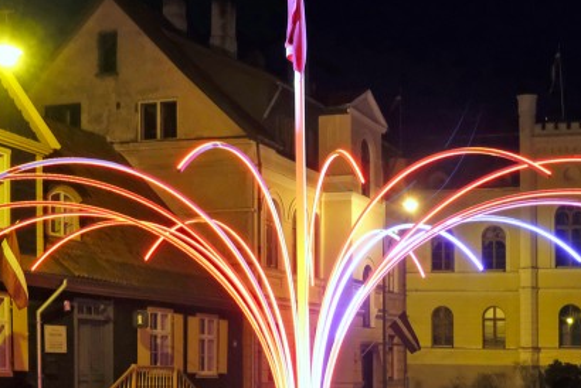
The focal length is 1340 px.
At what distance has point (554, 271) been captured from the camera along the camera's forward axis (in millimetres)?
57412

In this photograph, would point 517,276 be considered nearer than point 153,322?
No

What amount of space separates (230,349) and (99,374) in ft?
21.5

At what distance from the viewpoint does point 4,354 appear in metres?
27.1

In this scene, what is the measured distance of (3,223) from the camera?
2748 cm

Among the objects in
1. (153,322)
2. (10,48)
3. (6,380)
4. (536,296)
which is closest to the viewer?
(10,48)

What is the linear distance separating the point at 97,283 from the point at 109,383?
3092mm

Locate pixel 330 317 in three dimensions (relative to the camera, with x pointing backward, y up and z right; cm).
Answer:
(-1576, -145, 48)

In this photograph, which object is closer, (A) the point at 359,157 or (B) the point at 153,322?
(B) the point at 153,322

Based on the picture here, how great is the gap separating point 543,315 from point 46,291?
33.6 m

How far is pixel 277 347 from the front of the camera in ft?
52.6

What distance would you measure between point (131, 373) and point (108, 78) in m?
12.3

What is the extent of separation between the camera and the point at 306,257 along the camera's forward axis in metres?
14.8

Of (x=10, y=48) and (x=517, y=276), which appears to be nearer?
(x=10, y=48)

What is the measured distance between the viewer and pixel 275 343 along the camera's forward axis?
16.0 m

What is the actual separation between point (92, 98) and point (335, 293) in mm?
24025

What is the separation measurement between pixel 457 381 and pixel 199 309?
82.9ft

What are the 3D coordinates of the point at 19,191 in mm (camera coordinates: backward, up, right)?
(-29084, 51, -5725)

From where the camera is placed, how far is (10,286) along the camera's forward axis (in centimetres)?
2561

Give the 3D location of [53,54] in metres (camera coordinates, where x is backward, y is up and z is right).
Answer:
(-39.71, 4.07, -6.87)

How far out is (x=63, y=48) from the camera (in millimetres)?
39490

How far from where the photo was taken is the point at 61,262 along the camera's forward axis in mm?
27768

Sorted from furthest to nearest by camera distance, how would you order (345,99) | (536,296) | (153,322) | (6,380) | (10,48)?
1. (536,296)
2. (345,99)
3. (153,322)
4. (6,380)
5. (10,48)
